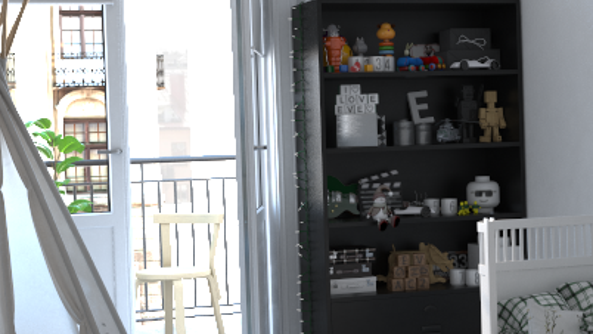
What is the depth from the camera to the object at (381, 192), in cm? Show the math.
Edge pixels: (390, 170), (390, 215)
Actual size parallel to the image plane ~ 19.5 cm
Apparent size = 215 - 170 = 45 px
Focal length ~ 1310 px
Distance from the camera = focal length * actual size / apparent size = 1310 * 19.5 / 45 = 567.7 cm
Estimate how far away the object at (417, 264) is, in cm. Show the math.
Edge pixels: (388, 267), (452, 267)
Actual size parallel to the image plane ~ 27.7 cm
Apparent size = 452 - 388 = 64 px
Distance from the camera = focal length * actual size / apparent size = 1310 * 27.7 / 64 = 567.0 cm
